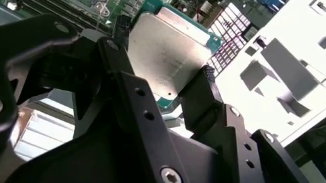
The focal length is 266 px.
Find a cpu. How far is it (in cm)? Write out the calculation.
Position in the image: (166, 52)
Edges: (130, 29), (195, 74)
Apparent size = √((195 − 130)² + (74 − 29)²) = 79 px
Physical size ≈ 4.5 cm
Distance from the camera = focal length × physical size ÷ apparent size = 266 × 4.5 ÷ 79 = 15.2 cm
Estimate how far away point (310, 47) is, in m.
0.416
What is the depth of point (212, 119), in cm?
12.8
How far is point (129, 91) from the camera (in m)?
0.088
